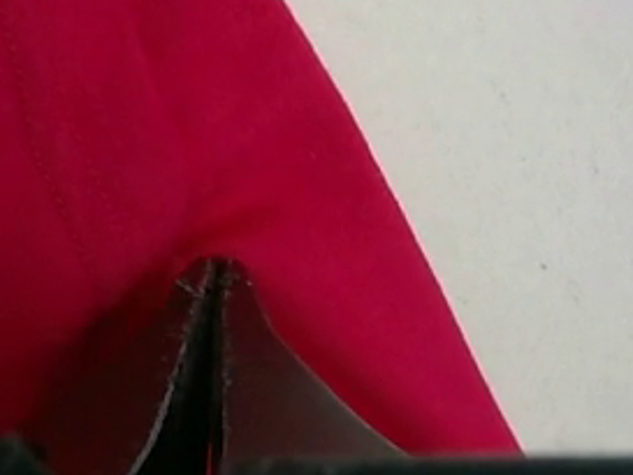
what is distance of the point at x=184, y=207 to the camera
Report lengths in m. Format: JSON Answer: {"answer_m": 0.145}
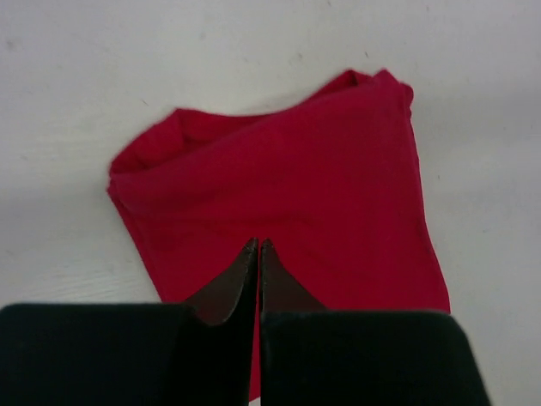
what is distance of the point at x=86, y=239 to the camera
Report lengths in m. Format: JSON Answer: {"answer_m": 0.238}
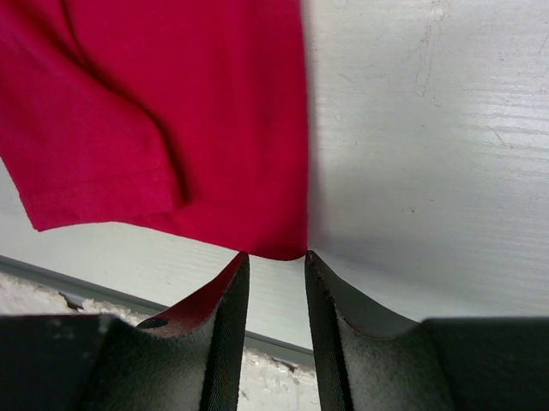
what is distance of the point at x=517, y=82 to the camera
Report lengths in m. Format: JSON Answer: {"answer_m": 0.101}
